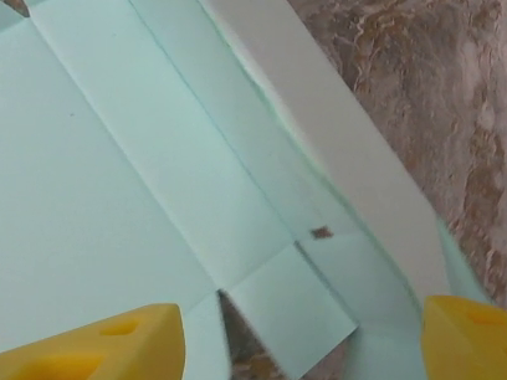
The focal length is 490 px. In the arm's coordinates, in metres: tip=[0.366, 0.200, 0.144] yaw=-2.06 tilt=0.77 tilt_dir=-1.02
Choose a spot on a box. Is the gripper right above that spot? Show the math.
Box: pixel (46, 174)
Where the gripper would land: (169, 278)
Offset right in the image ≈ -0.050 m
Offset up in the image ≈ 0.043 m
Image right, in the arm's axes = (cos(yaw), sin(yaw)) = (cos(-2.06), sin(-2.06)) = (-0.470, -0.883)
Image up, in the arm's axes = (-sin(yaw), cos(yaw)) = (0.883, -0.470)
Move = offset right × image right + offset up × image up = -0.050 × (-0.470, -0.883) + 0.043 × (0.883, -0.470) = (0.061, 0.024) m
Target = tip + move = (0.366, 0.200) + (0.061, 0.024) = (0.427, 0.224) m
Length of the move = √(0.061² + 0.024²) = 0.066 m
Lined up (within 0.02 m)? 0.066 ≥ 0.02, so no
